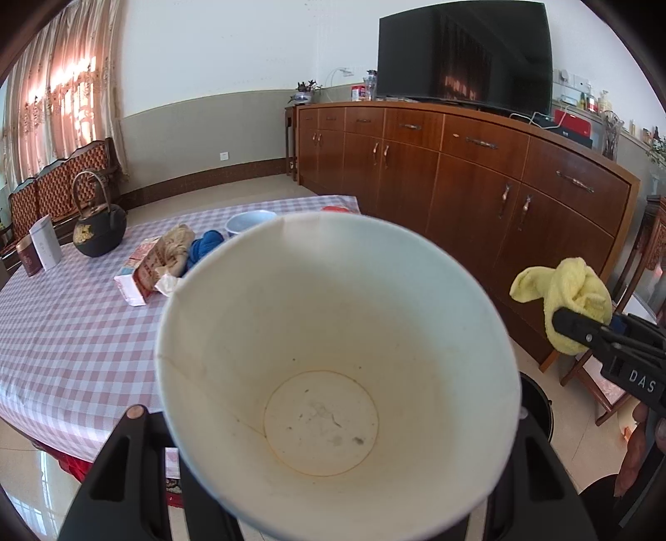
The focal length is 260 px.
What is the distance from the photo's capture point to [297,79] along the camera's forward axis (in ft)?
6.665

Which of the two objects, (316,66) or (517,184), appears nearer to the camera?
(517,184)

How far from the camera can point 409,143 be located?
3.282 feet

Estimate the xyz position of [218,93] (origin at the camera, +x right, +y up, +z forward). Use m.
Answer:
(-1.043, 1.860, 1.809)

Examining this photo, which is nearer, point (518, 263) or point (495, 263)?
point (518, 263)

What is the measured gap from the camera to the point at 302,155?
6.678 feet

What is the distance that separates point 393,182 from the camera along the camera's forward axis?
1196 mm

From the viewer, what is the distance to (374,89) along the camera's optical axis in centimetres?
138.5

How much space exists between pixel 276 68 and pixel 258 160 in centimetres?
106.7

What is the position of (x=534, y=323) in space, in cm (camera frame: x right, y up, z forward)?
(76.6, -14.6, 69.1)

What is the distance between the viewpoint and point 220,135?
208.7 cm

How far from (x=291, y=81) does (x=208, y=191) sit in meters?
1.461

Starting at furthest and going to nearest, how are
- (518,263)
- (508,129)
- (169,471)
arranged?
1. (518,263)
2. (508,129)
3. (169,471)

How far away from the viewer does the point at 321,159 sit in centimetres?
177.7

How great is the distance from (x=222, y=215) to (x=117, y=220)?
245 millimetres

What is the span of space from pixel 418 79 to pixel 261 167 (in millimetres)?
1906

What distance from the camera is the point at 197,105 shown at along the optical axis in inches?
70.28

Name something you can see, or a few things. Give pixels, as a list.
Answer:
- used paper cup (333,354)
- wooden chair (651,251)
